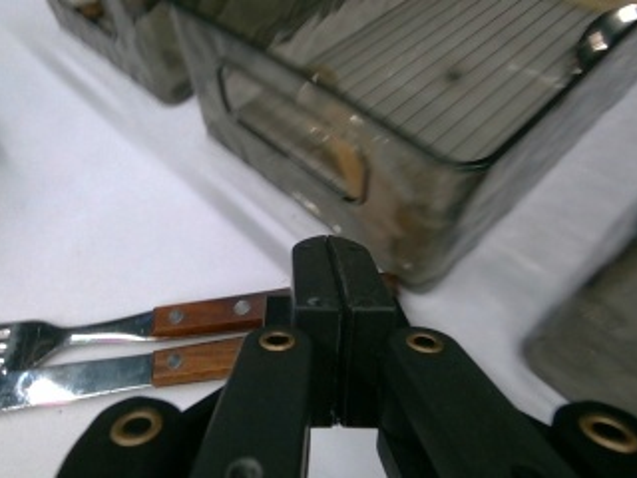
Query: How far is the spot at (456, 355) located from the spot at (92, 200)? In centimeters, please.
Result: 20.5
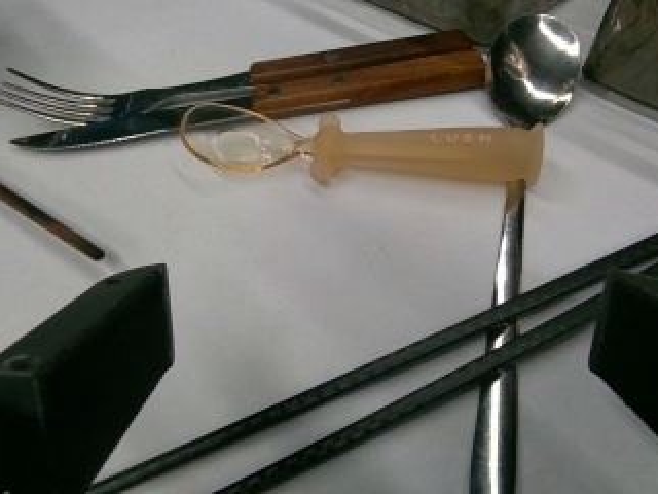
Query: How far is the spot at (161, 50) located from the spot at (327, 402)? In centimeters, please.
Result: 20.2
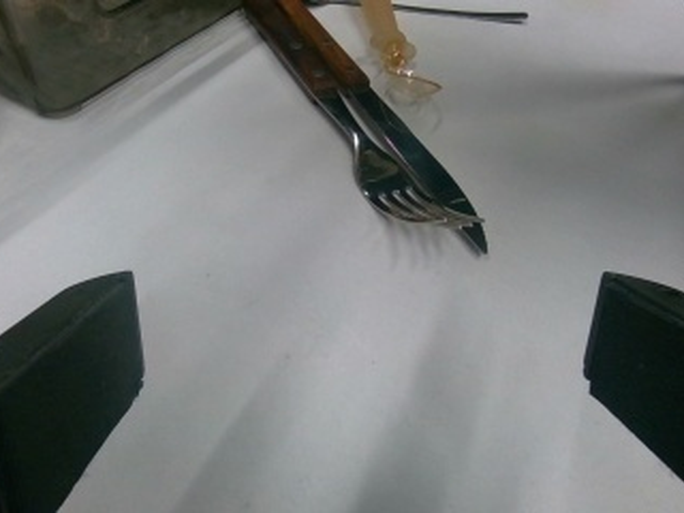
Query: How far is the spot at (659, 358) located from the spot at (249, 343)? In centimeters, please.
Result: 10.4
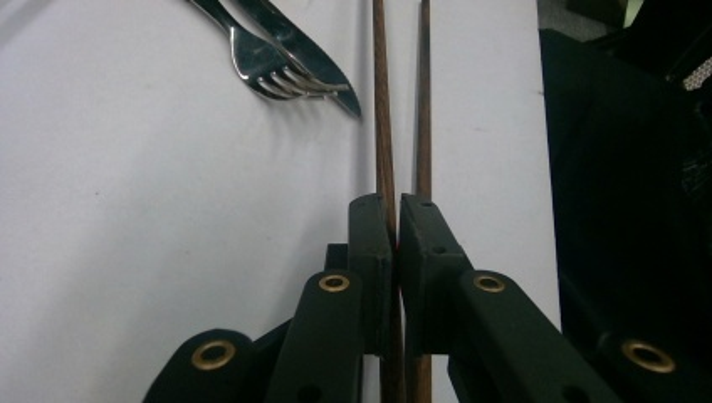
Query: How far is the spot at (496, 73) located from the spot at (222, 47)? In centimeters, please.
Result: 13.3
